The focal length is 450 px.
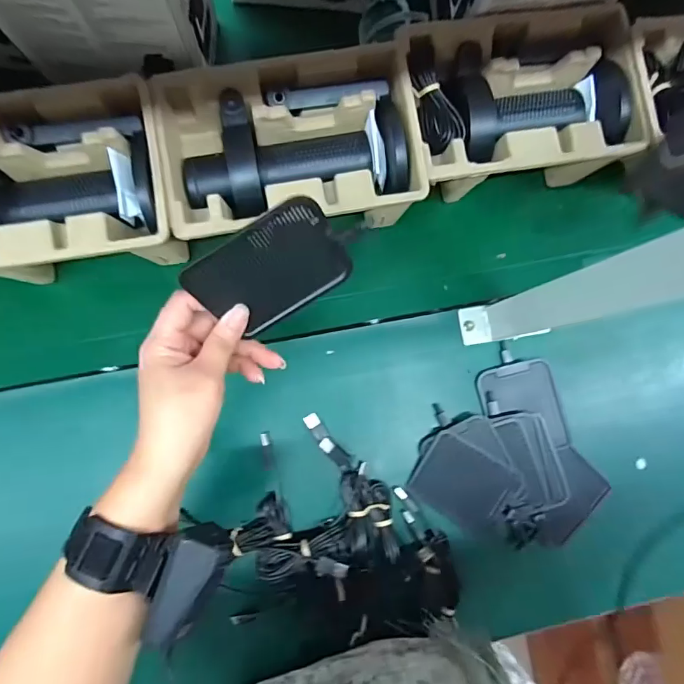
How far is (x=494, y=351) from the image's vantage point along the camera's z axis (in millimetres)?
495

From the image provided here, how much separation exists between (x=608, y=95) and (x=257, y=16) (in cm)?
39.2

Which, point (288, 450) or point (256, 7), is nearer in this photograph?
point (288, 450)

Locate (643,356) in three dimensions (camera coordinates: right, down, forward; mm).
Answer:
(331, 16, 495)

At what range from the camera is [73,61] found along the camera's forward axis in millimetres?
403

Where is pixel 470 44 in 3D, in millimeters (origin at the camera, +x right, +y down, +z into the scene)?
(118, -274, 415)

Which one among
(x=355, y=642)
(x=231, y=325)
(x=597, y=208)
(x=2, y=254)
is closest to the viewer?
(x=231, y=325)

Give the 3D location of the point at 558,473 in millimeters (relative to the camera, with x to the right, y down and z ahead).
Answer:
(224, 136, 468)

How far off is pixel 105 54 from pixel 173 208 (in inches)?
6.10

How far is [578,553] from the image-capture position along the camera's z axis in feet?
1.574

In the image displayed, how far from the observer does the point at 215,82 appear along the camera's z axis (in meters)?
0.393

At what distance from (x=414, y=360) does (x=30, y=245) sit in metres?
0.369

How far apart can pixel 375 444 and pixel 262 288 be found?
0.238 metres

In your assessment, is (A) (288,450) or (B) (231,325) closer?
(B) (231,325)

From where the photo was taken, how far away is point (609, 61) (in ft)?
1.419

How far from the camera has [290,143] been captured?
41.8 centimetres

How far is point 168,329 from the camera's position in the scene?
11.30 inches

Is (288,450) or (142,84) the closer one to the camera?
(142,84)

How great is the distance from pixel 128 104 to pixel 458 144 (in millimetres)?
288

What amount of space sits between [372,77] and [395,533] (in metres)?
0.438

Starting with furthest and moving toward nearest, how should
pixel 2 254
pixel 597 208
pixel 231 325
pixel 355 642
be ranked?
pixel 597 208 > pixel 355 642 > pixel 2 254 > pixel 231 325

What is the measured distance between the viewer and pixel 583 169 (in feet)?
1.609

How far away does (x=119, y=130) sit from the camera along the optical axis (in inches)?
15.38
